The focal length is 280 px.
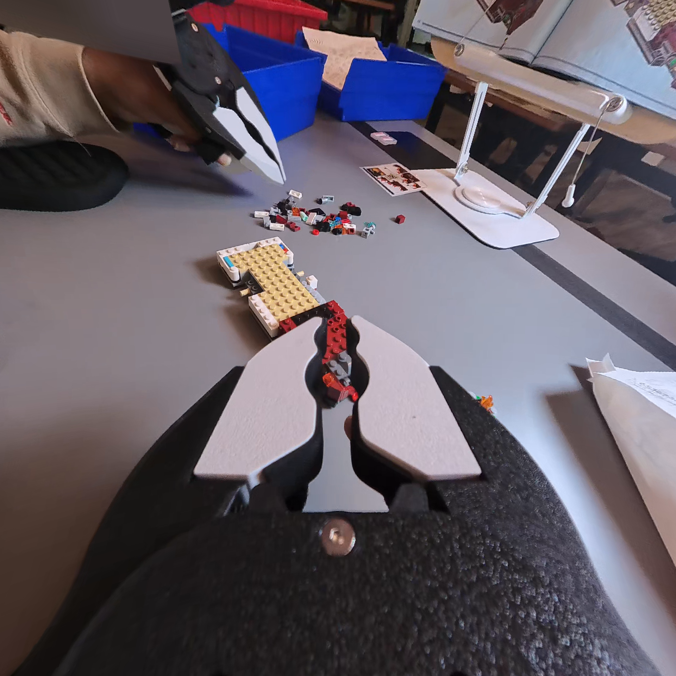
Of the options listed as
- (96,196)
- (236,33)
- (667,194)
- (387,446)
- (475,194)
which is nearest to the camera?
(387,446)

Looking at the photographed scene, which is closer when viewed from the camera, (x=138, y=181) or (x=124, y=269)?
(x=124, y=269)

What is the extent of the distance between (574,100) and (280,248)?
0.34m

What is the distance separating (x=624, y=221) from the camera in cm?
249.3

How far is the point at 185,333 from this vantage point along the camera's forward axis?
22.5cm

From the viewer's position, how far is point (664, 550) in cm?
18.4

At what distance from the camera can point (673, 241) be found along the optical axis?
7.864ft

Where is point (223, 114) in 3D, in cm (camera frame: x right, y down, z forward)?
(-11.2, -22.0, 27.9)

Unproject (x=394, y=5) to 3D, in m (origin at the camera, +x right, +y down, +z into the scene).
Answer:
(0.511, -3.025, 2.583)

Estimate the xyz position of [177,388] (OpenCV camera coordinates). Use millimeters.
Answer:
(-112, 35, 198)

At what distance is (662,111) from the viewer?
0.852ft

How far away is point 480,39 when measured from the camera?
0.34m

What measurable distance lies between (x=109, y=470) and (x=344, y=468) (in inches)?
5.38

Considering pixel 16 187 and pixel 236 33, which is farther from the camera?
pixel 236 33

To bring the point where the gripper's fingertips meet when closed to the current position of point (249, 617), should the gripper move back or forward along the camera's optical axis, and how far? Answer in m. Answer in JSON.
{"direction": "back", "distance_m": 0.103}

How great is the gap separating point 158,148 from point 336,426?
468 mm

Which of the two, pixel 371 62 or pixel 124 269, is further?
pixel 371 62

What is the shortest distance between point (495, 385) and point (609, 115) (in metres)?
0.29

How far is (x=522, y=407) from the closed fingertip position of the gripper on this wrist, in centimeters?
19.0

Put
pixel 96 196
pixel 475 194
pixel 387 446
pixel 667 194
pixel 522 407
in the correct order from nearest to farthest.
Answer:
pixel 387 446, pixel 522 407, pixel 96 196, pixel 475 194, pixel 667 194

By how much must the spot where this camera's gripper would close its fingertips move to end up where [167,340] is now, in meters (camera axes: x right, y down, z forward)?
(-0.131, 0.011, 0.075)

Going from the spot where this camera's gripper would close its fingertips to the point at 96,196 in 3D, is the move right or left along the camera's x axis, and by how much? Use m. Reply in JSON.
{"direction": "left", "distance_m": 0.255}

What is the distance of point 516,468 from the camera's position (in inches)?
2.53

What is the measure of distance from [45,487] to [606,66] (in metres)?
0.55

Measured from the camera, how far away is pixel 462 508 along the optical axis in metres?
0.06

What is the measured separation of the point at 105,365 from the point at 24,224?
19.7cm

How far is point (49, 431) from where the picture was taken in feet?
0.55
